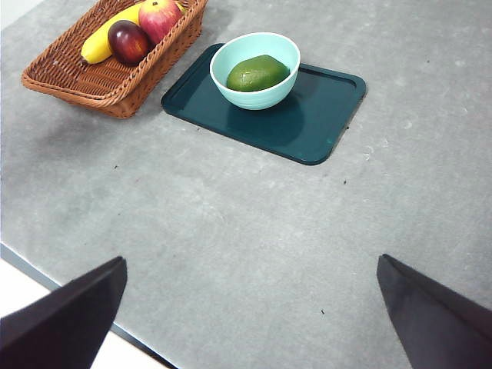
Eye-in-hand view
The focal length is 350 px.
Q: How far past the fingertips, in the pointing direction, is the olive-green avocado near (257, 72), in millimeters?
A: 376 millimeters
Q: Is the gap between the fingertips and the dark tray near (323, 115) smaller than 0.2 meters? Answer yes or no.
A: No
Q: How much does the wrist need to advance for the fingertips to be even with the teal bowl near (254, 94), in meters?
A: 0.338 meters
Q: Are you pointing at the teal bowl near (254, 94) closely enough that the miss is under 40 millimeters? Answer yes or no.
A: Yes
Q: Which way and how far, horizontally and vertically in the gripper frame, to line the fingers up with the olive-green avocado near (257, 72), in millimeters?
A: Right 7 millimeters, up 43 millimeters
